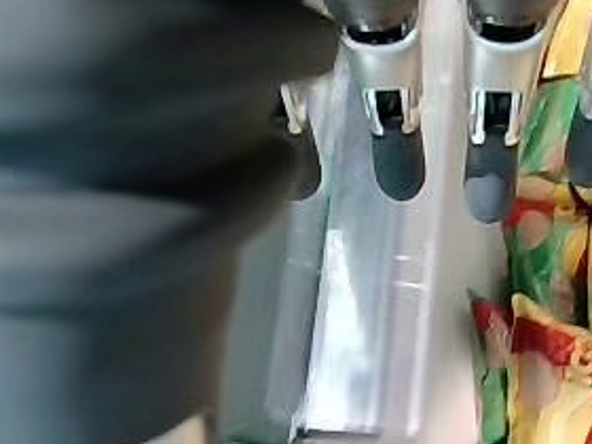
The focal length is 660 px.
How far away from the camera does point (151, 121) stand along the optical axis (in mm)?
53

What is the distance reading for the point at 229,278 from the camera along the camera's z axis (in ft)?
0.206

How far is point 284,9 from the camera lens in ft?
0.194

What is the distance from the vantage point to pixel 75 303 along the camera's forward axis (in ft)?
0.178

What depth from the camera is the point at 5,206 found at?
5.2 centimetres

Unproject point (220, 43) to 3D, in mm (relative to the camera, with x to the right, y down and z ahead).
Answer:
(-5, -13, 54)

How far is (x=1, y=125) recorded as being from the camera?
0.162 feet

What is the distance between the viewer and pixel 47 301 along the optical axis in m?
0.053

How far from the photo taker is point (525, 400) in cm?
37.5

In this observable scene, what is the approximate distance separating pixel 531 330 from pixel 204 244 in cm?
36.6

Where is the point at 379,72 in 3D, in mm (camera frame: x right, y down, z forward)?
(19, -32, 156)

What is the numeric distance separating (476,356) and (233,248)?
444 millimetres

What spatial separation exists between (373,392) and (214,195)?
149 millimetres

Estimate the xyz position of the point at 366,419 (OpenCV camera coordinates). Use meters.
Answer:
(0.021, 0.059, 0.192)

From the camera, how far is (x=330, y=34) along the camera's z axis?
6.6 centimetres
